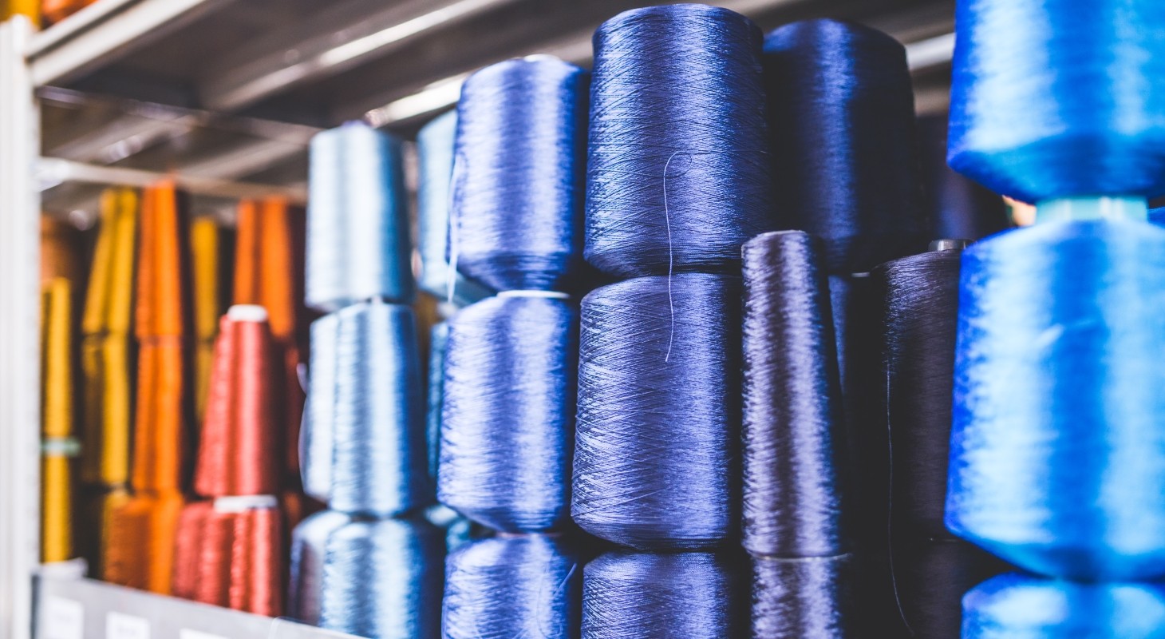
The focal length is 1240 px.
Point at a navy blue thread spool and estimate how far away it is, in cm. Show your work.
Position in the image: (790, 403)
Edges: (783, 231), (797, 555)
Size in pixels = sqrt((797 - 783)^2 + (555 - 231)^2) = 324 px
True size ≈ 20.0 cm
Distance from the camera = focal length * true size / size in pixels = 1240 * 20.0 / 324 = 76.5 cm
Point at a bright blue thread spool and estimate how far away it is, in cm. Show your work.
Position in the image: (511, 412)
Edges: (506, 530), (515, 295)
Size in pixels = sqrt((515 - 506)^2 + (530 - 295)^2) = 235 px
True size ≈ 17.2 cm
Distance from the camera = focal length * true size / size in pixels = 1240 * 17.2 / 235 = 90.8 cm
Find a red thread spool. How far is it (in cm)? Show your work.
Position in the image: (241, 412)
Edges: (237, 494), (248, 307)
Size in pixels = sqrt((248 - 237)^2 + (494 - 307)^2) = 187 px
True size ≈ 17.7 cm
Distance from the camera = focal length * true size / size in pixels = 1240 * 17.7 / 187 = 117.4 cm
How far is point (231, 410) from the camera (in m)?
1.170
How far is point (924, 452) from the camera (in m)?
0.807
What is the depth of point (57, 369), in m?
1.388
